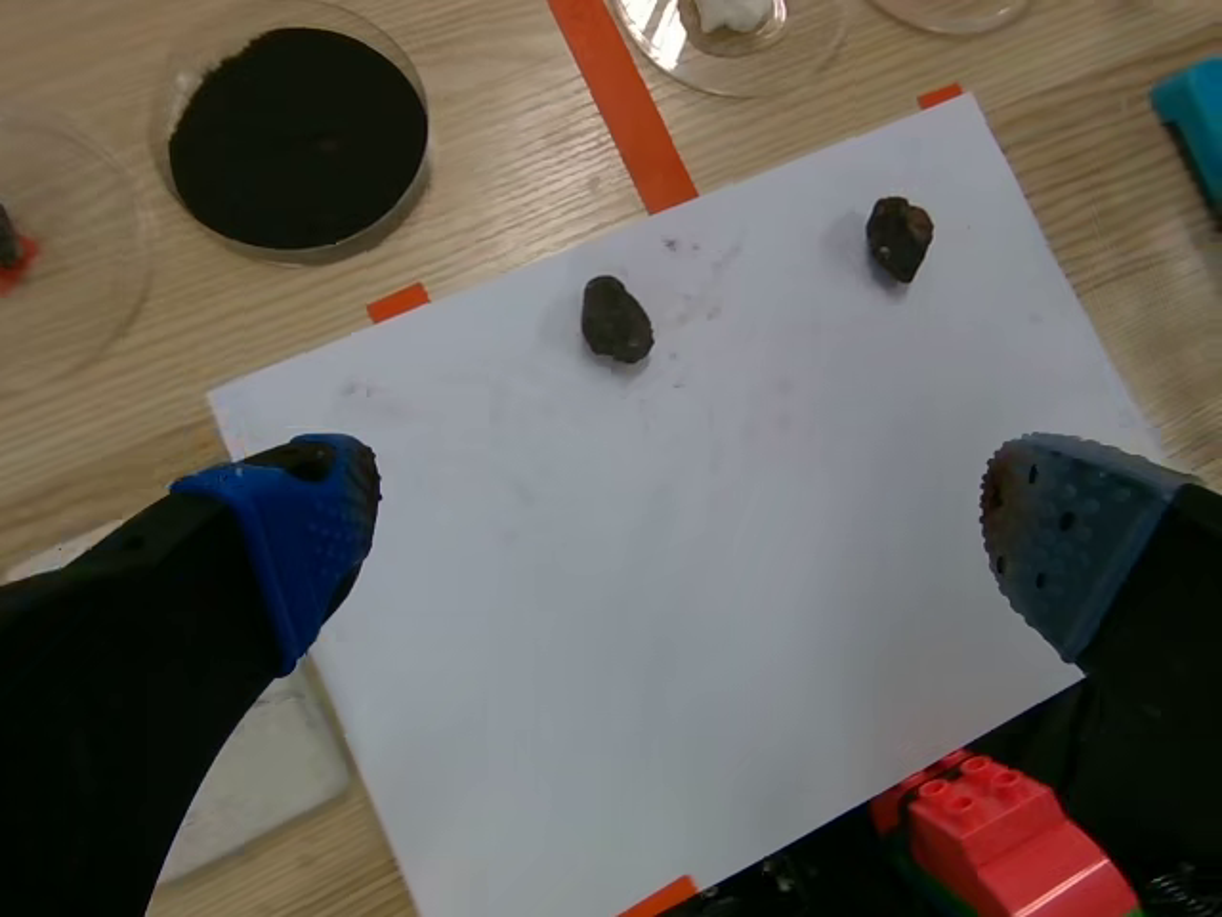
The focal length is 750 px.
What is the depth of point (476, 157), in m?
0.260
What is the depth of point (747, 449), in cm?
25.8
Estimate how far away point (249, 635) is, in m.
0.086
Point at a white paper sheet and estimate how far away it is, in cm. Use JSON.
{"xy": [676, 602], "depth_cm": 24.8}
